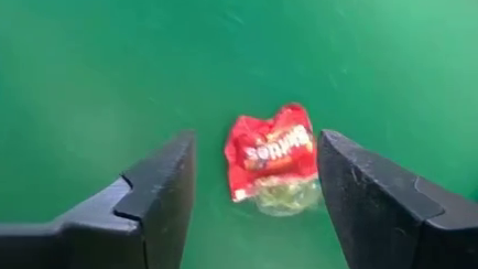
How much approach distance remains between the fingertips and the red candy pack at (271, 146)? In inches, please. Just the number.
6.7
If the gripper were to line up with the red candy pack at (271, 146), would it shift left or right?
right
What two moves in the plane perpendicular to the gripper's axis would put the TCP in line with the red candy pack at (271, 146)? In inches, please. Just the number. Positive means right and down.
[0.9, 3.8]
